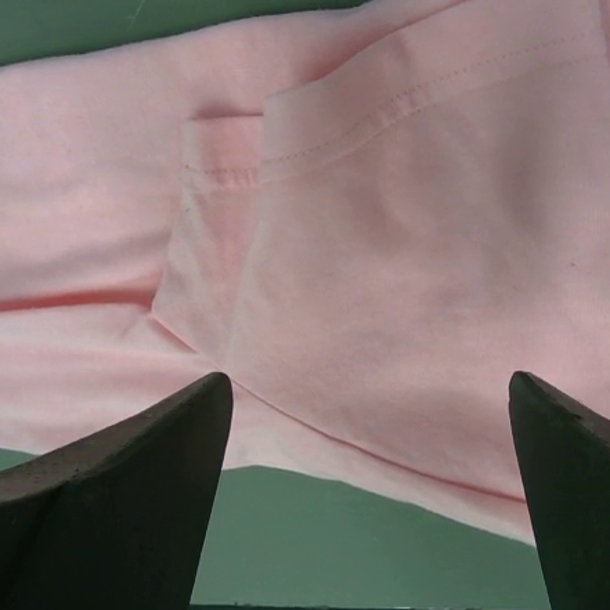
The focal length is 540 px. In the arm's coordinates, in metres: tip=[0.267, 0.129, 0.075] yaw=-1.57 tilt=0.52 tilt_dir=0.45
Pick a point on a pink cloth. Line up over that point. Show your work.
Pink cloth: pixel (448, 186)
Where the gripper would land: (408, 303)
Offset right in the picture ≈ 0.011 m
Offset up in the picture ≈ 0.043 m
Picture right, in the arm's axes = (cos(yaw), sin(yaw)) = (cos(-1.57), sin(-1.57)) = (0.001, -1.000)
Picture up, in the arm's axes = (-sin(yaw), cos(yaw)) = (1.000, 0.001)
Move = offset right · picture right + offset up · picture up = 0.011 · (0.001, -1.000) + 0.043 · (1.000, 0.001) = (0.043, -0.011) m
New position = tip + move = (0.267, 0.129) + (0.043, -0.011) = (0.310, 0.118) m
Length of the move = √(0.043² + (-0.011)²) = 0.044 m
Lined up before the move (within 0.02 m)? 0.044 ≥ 0.02, so no
